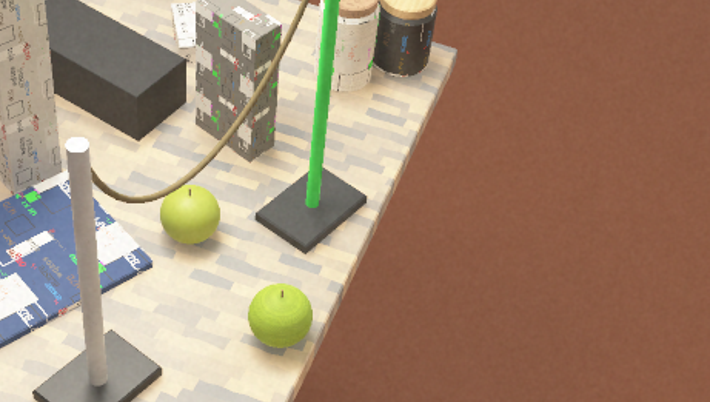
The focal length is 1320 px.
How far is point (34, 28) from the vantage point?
1294 mm

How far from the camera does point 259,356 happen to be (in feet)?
4.317

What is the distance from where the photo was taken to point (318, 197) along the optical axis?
1430 millimetres

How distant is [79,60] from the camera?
1.485 metres

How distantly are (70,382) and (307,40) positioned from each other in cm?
57.9

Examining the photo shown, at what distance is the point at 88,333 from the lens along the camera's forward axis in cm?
119.9

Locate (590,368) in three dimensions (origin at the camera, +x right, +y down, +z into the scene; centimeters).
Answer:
(42.5, 30.3, 236.4)

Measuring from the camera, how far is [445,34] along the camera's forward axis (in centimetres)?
296.9

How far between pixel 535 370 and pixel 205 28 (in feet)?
3.803

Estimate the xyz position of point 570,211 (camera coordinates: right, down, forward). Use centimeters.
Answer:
(43.1, 2.1, 262.8)

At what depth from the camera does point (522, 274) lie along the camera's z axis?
8.211ft

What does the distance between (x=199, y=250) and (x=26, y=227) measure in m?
0.179

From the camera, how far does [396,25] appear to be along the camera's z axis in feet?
5.109
